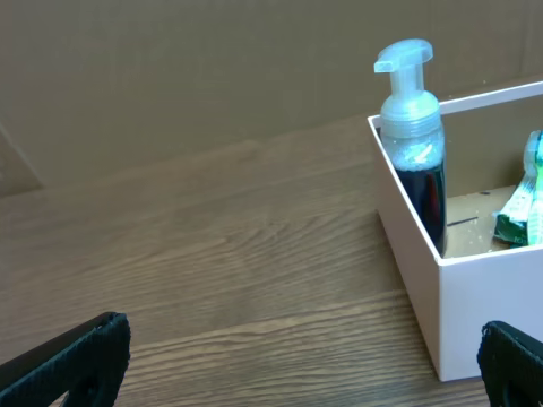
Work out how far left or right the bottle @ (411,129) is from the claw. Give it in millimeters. right by 76 mm
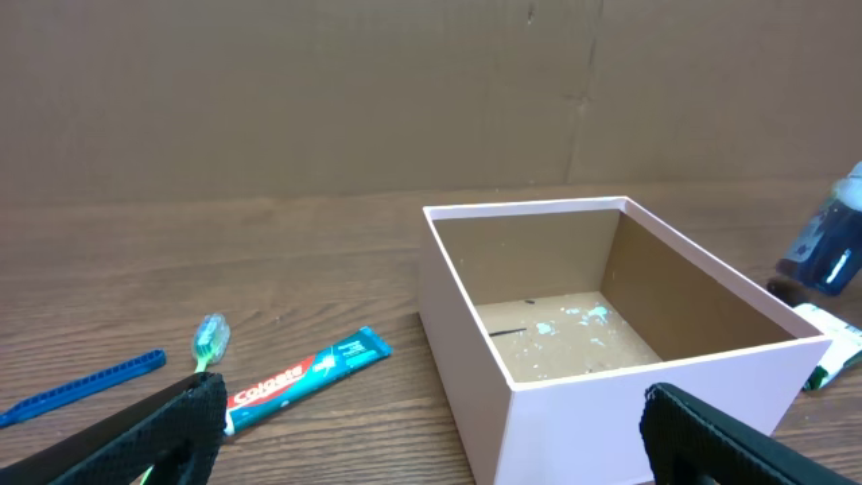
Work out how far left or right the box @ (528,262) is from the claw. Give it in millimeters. right by 87 mm
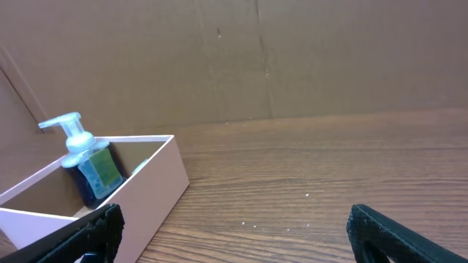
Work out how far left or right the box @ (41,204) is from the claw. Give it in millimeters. left by 303 mm
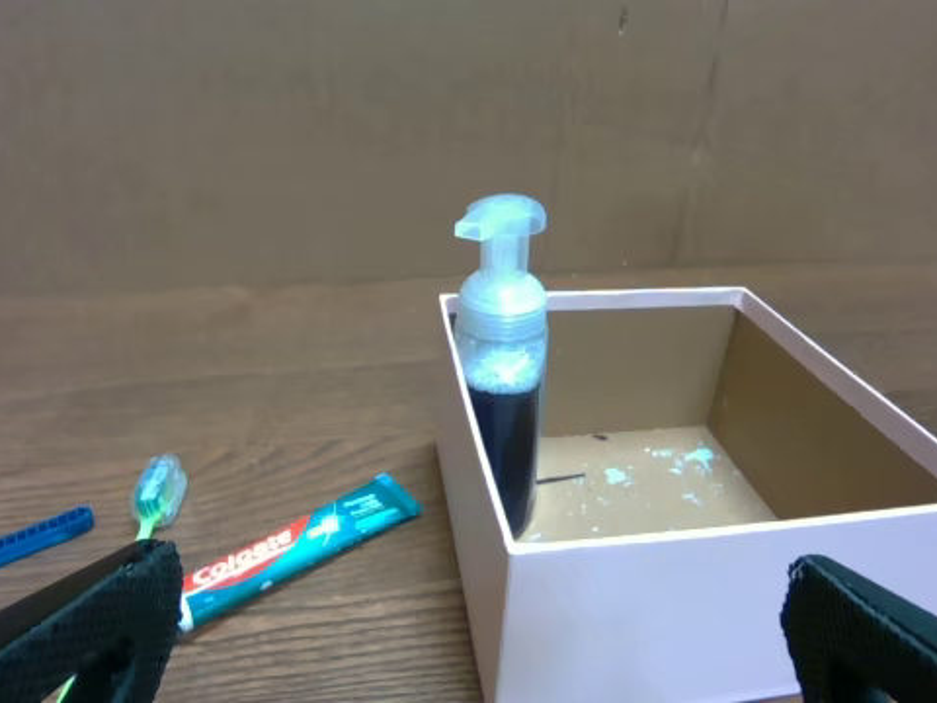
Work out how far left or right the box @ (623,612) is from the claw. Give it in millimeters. right by 49 mm
